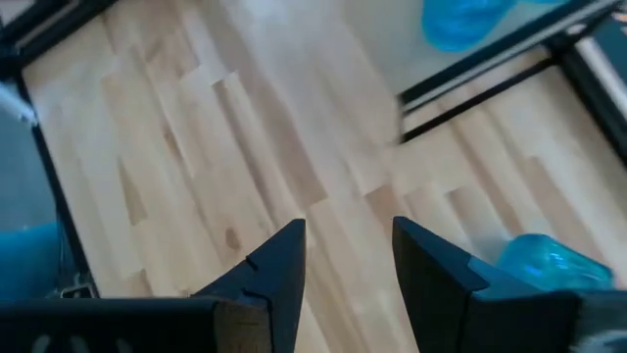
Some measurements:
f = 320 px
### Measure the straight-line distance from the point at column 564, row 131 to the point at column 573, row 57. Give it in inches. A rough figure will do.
Around 3 inches

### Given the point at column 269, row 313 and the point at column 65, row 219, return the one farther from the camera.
The point at column 65, row 219

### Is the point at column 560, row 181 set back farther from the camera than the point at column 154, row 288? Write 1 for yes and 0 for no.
0

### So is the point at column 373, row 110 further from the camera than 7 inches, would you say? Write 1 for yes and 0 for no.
1

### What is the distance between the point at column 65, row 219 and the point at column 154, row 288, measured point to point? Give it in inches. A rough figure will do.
Around 8 inches

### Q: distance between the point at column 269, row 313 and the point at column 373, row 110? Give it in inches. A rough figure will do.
Around 15 inches

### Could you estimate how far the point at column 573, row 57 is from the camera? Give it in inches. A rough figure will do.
Around 14 inches

